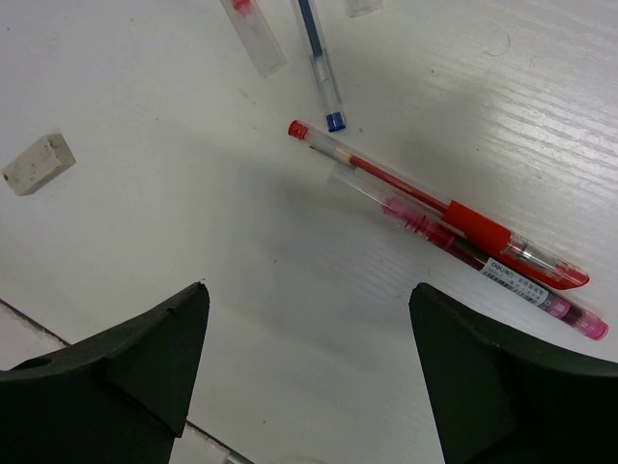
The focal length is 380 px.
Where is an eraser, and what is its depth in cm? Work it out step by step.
Location: (38, 164)
Edges: (27, 149), (49, 180)
Size in the image = sqrt((49 - 27)**2 + (180 - 149)**2) = 38 px
Physical size ~ 2.3 cm
Distance from the camera = focal length * physical size / size in the image = 380 * 2.3 / 38 = 23.0 cm
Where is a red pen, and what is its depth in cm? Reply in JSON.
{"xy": [454, 214], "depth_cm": 16.8}
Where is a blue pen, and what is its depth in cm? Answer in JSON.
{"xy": [320, 57], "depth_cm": 17.2}
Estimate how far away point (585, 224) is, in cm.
15.9
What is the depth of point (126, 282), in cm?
25.8
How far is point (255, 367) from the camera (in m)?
0.24
